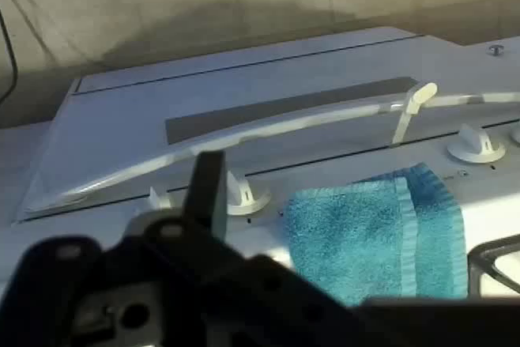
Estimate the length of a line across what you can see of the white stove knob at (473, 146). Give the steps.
Physical span: about 4.6 cm
Edge pixels: (457, 135), (493, 160)
Span in pixels = sqrt((493 - 457)^2 + (160 - 135)^2) = 44 px
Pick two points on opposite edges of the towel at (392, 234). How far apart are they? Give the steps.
Physical span: about 16.2 cm
Edge pixels: (289, 244), (462, 228)
Span in pixels = sqrt((462 - 289)^2 + (244 - 228)^2) = 174 px
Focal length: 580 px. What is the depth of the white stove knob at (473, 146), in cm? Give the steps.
Distance from the camera = focal length * physical span / span in pixels = 580 * 4.6 / 44 = 60.6 cm
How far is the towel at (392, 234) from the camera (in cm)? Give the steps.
Distance from the camera = focal length * physical span / span in pixels = 580 * 16.2 / 174 = 54.0 cm
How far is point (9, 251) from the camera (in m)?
0.545
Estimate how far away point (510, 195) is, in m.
0.549
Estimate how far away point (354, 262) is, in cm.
51.6
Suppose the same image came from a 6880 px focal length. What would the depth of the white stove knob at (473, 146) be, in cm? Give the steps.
Distance from the camera = focal length * physical span / span in pixels = 6880 * 4.6 / 44 = 719.3 cm
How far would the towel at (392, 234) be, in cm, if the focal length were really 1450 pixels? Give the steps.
Distance from the camera = focal length * physical span / span in pixels = 1450 * 16.2 / 174 = 135.0 cm
